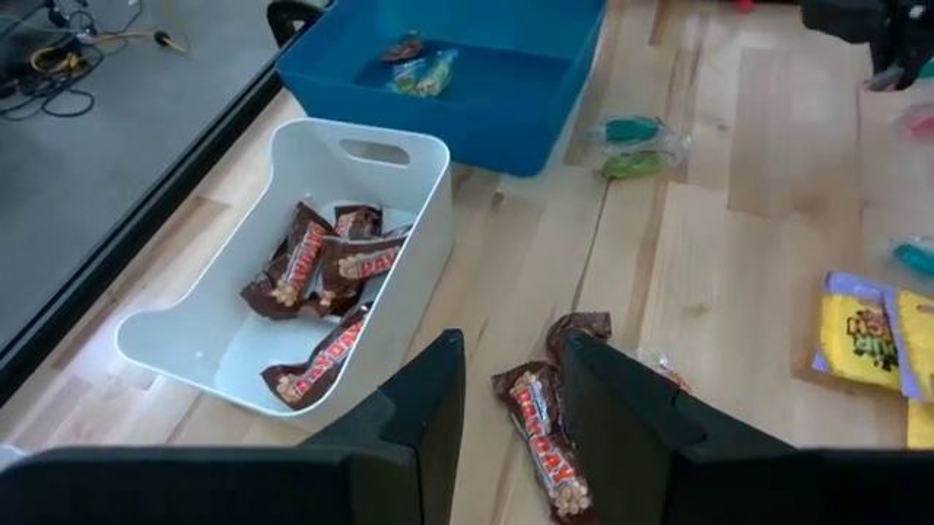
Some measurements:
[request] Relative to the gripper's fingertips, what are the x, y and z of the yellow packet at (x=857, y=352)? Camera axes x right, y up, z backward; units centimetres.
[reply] 21.2, -3.0, -15.9
